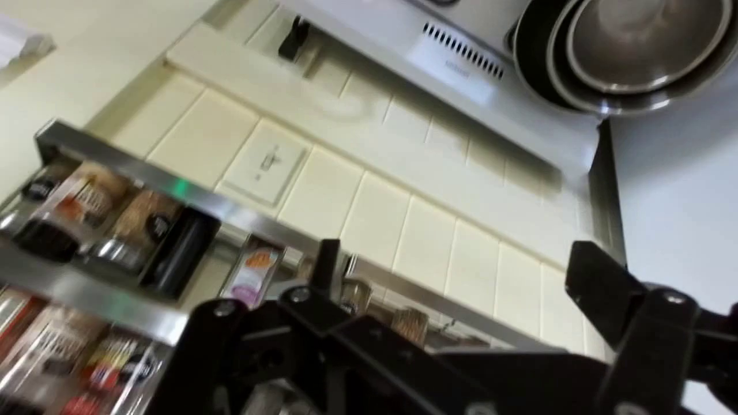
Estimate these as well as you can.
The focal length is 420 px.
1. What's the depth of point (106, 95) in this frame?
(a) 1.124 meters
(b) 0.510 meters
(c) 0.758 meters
b
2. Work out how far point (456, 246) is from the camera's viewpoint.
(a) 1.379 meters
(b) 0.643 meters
b
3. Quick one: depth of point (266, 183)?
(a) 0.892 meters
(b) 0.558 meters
b
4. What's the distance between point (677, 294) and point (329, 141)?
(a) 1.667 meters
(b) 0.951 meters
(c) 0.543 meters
c
